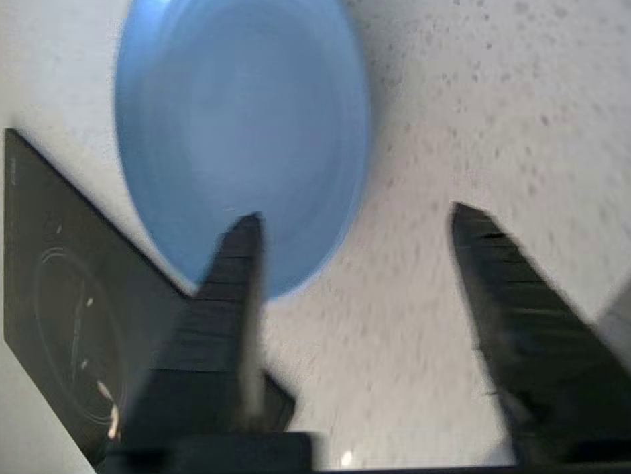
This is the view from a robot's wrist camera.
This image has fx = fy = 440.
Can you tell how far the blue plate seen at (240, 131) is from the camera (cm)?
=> I'd say 25.8 cm.
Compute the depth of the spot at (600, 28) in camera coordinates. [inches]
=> 6.0 in, roughly.
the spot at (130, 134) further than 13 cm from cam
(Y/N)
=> Y.
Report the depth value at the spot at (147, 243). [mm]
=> Close to 359 mm.
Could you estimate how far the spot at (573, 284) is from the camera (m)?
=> Looks like 0.169 m.
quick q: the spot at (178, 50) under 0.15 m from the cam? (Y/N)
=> N.
